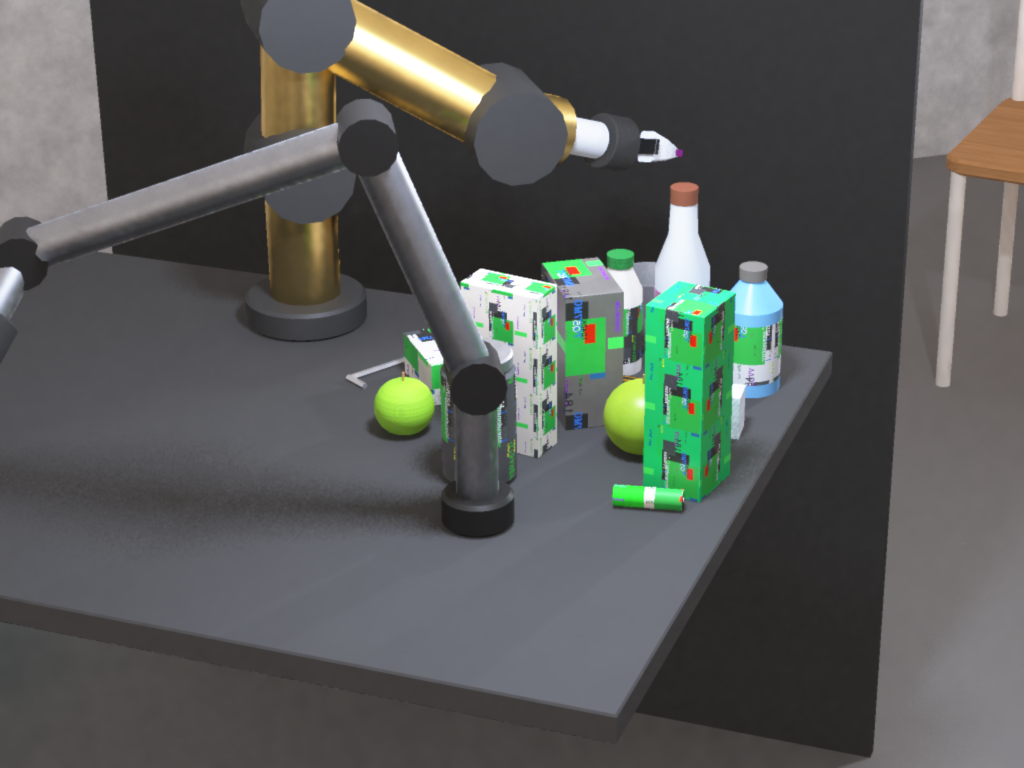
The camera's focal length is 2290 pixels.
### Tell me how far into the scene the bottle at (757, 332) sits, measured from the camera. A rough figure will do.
2.5 metres

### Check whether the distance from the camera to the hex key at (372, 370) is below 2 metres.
No

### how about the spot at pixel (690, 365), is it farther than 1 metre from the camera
Yes

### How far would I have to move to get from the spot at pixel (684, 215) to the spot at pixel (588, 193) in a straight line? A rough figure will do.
0.6 metres

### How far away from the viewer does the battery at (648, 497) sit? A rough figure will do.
2.3 metres

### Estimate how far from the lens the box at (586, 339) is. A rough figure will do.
2.4 metres

